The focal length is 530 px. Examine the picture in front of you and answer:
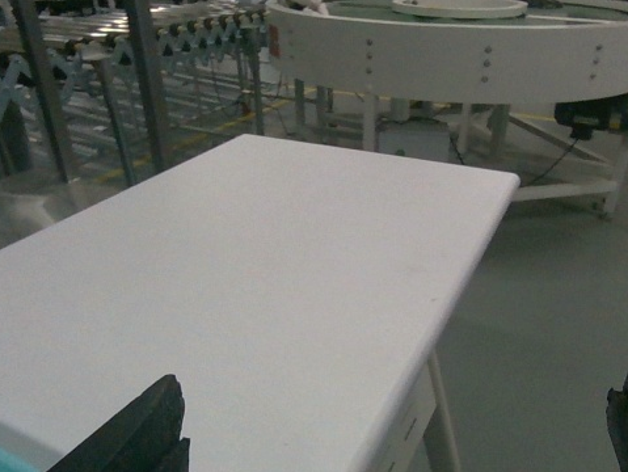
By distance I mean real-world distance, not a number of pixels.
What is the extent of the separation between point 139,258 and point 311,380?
0.280 meters

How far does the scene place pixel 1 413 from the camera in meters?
0.397

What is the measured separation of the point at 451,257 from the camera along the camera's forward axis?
22.55 inches

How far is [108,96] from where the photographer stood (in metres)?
1.814

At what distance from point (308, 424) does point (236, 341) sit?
115 mm

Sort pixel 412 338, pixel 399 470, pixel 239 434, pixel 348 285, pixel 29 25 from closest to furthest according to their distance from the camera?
pixel 239 434, pixel 412 338, pixel 348 285, pixel 399 470, pixel 29 25

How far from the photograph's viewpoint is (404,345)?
44.6 cm

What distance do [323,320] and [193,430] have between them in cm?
15.5

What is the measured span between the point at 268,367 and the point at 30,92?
5.047 feet

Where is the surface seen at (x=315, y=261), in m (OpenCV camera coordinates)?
(0.002, 0.029, 0.581)

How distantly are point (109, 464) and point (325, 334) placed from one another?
0.395 meters

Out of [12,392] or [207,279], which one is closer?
[12,392]

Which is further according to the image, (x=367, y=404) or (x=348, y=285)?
(x=348, y=285)

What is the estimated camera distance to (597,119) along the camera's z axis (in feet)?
6.613

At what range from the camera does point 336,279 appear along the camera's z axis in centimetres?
54.5

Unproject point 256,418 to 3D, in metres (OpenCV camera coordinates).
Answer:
(-0.042, 0.134, 0.384)

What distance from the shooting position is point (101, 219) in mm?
693

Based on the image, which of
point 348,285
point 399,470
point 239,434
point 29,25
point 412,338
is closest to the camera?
point 239,434

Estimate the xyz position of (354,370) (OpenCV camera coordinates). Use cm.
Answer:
(3.3, 11.0, 42.4)

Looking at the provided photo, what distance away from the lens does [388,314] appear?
1.598 feet

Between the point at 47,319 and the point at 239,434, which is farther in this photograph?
the point at 47,319

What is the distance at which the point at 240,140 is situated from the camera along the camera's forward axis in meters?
0.959
